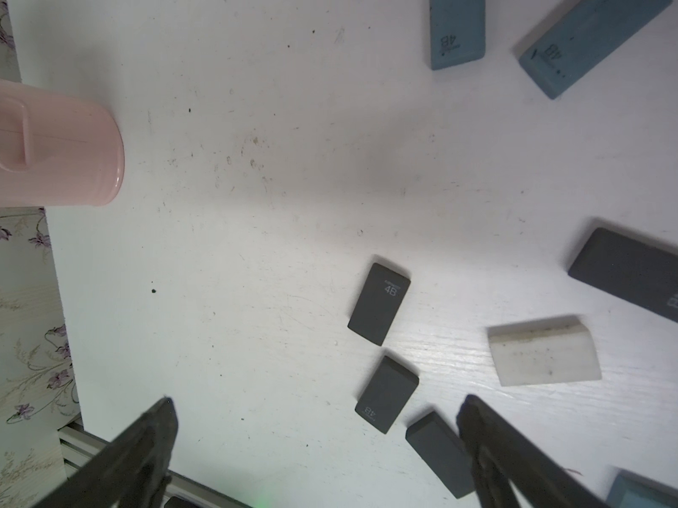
Which one is more in the foreground, point (608,26) or point (143,436)? Answer: point (143,436)
Point (143,436) is how far from point (223,307)? Answer: 6.6 inches
Please verify whether the lens is less than 9 inches from point (396,170). Reply YES or NO. Answer: YES
How far back is point (289,181) relative to point (483,58), as seen by the camera? Answer: 1.8 inches
Along the viewing direction, how far away is point (223,307)? Answer: 9.3 inches
What's the distance from my viewpoint to point (380,296)? Answer: 7.1 inches
